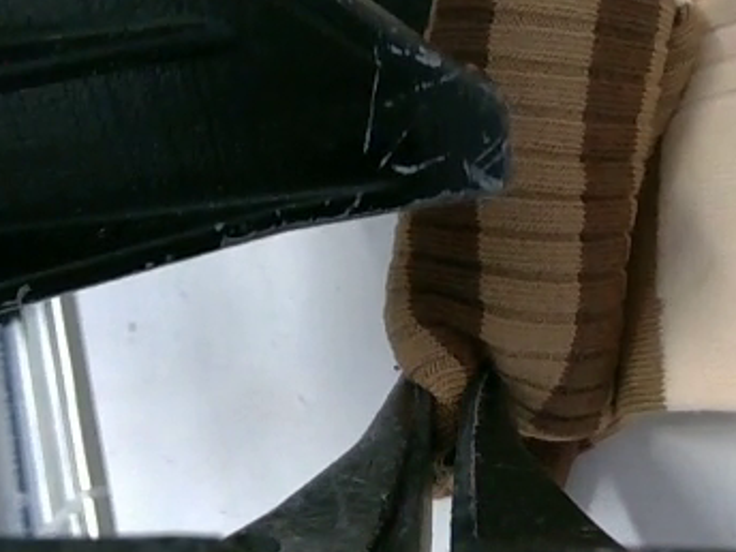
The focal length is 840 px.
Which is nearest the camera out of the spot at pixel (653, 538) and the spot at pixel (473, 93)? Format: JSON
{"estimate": "spot at pixel (473, 93)"}

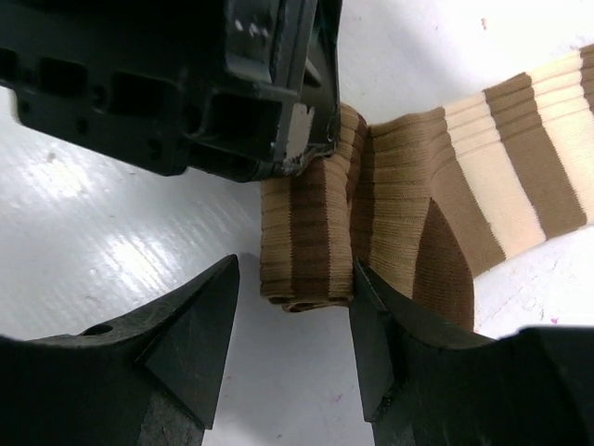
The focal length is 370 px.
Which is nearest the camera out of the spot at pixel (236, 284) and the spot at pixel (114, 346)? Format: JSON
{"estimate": "spot at pixel (114, 346)"}

